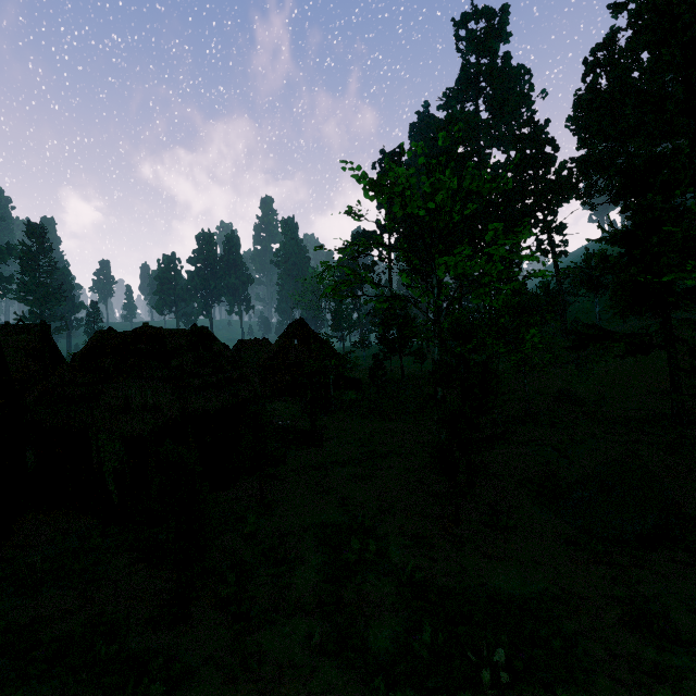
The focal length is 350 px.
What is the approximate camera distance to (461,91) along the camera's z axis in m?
65.8

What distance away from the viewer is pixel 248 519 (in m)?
10.6

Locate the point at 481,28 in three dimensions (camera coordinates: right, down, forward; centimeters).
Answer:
(2483, -5950, 6488)

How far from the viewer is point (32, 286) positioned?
246ft

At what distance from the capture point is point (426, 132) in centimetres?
7338

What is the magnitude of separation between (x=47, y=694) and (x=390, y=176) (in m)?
15.2

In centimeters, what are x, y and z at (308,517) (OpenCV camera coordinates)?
(-130, 554, 1139)

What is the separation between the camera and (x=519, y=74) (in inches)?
2275

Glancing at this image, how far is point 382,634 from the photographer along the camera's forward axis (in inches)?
262

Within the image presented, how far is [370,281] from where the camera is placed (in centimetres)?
1814

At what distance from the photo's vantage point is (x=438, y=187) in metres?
14.0

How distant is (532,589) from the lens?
7516 millimetres

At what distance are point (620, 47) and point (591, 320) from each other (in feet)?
113

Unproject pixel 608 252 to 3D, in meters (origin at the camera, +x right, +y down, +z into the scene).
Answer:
(57.77, -21.11, 77.19)

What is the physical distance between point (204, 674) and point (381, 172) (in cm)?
6841

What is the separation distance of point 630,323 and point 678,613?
42.0 m

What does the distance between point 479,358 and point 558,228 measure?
18.3 metres
